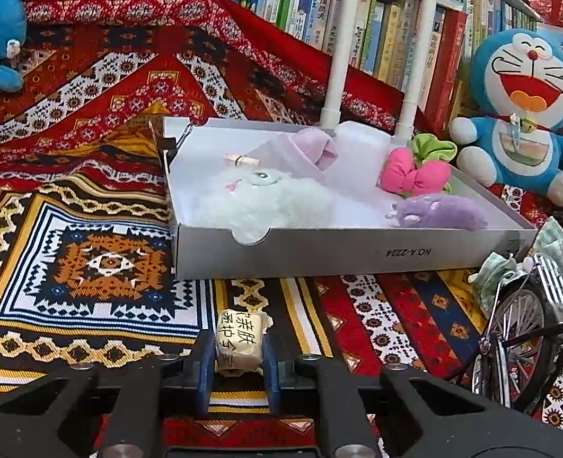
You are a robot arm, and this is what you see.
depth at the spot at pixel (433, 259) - 0.26 metres.
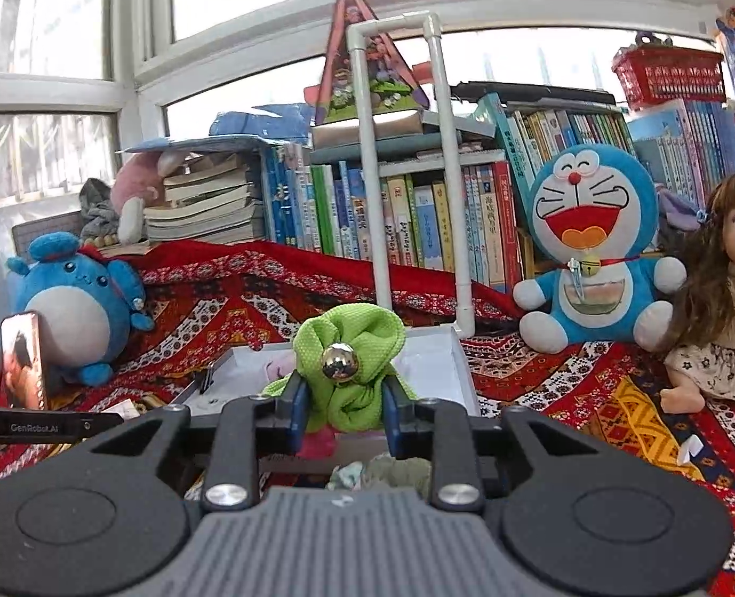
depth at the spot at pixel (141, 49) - 0.69 metres.
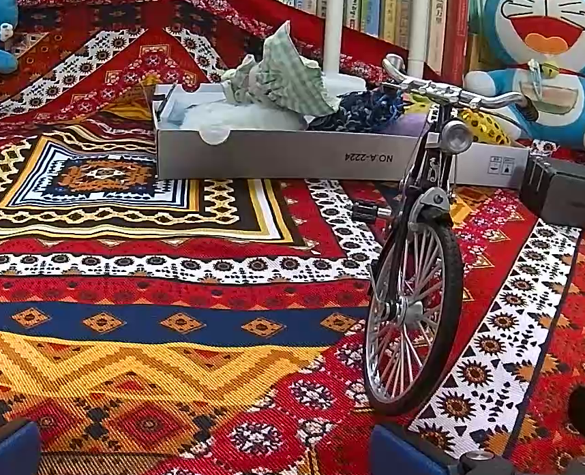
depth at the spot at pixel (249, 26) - 0.56 metres.
